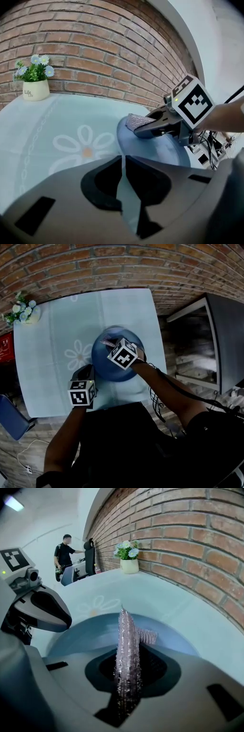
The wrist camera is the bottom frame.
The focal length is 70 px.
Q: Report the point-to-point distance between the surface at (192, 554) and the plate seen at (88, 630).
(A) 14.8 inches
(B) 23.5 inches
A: A
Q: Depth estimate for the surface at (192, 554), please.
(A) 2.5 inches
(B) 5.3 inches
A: B
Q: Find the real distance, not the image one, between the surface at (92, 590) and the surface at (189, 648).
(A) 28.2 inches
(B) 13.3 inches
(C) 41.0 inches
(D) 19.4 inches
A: B
